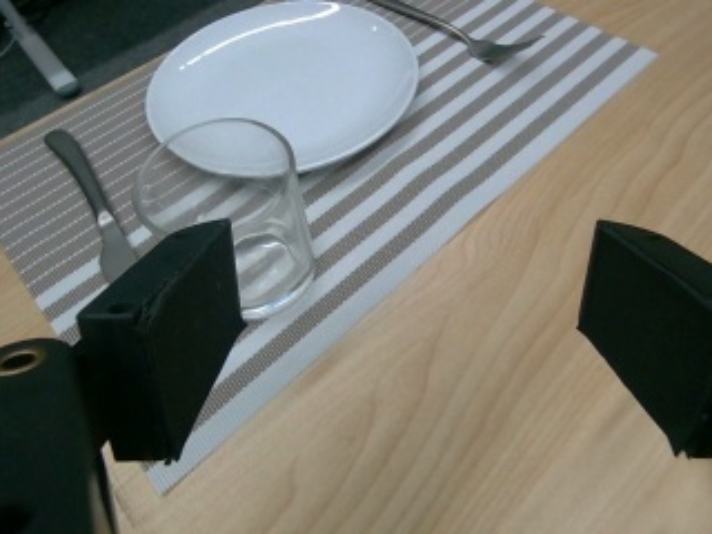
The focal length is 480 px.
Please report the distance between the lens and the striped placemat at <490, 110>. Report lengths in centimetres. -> 34.8
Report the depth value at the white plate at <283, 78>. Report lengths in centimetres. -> 38.3
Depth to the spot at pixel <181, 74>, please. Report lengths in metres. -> 0.386
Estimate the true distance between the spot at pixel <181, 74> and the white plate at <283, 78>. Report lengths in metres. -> 0.080
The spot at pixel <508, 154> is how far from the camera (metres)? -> 0.323
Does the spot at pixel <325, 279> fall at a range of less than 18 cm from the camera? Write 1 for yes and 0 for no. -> 0
